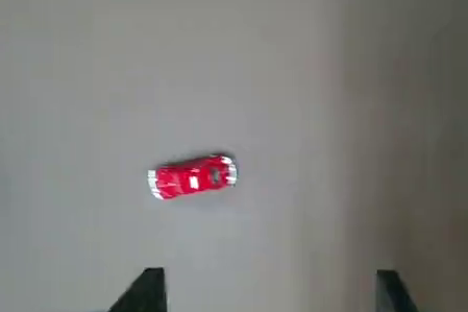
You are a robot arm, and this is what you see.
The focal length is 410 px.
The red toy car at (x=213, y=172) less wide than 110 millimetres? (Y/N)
Y.
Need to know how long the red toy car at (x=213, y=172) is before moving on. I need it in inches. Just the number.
4.8
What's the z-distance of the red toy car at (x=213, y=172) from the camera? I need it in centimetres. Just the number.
55.1
